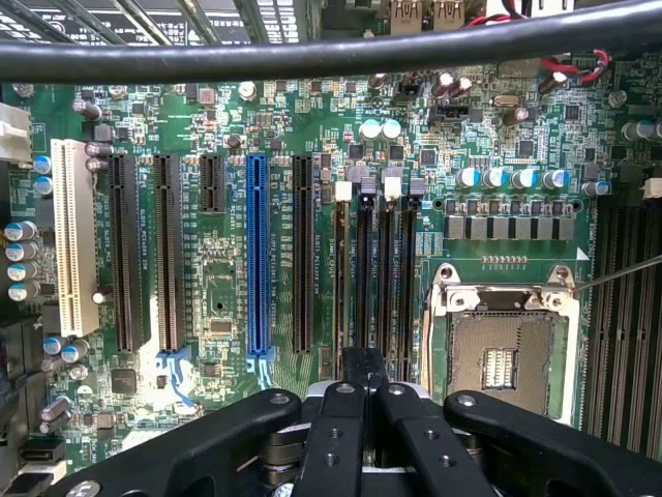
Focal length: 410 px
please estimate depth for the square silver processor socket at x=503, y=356 Maybe 19.8 cm.
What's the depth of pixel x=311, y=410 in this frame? I'd estimate 11.1 cm.
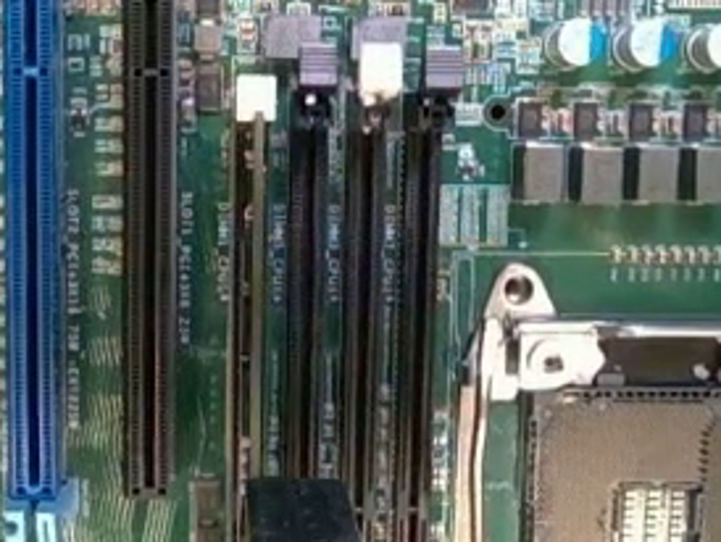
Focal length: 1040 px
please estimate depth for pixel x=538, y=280 Maybe 19.8 cm.
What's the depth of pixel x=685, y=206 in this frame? I'd estimate 20.2 cm.
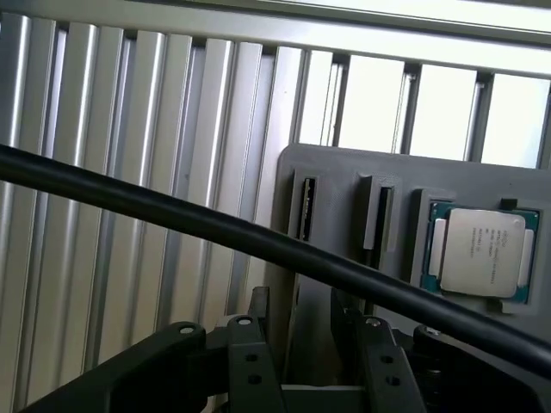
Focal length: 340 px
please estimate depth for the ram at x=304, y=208 Maybe 15.9 cm.
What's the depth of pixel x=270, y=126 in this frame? I'd estimate 19.1 cm.
